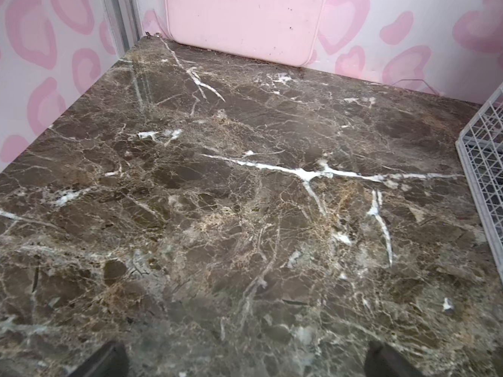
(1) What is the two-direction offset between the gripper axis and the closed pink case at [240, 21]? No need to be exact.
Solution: Move 7 mm to the left and 147 mm up.
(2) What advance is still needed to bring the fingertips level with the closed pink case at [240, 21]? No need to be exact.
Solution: It's 342 mm.
